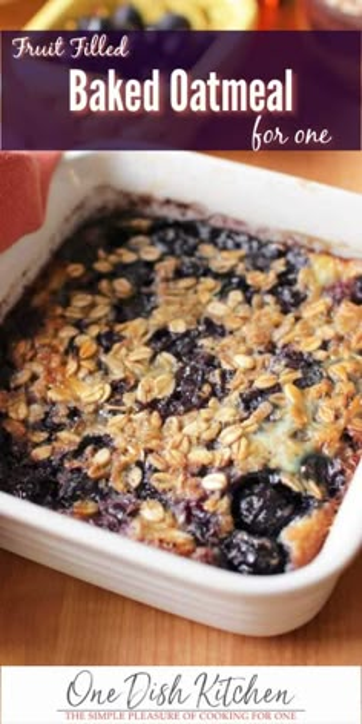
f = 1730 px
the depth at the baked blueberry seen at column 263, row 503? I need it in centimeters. 41.5 cm
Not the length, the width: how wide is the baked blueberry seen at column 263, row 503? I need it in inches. 0.6 in
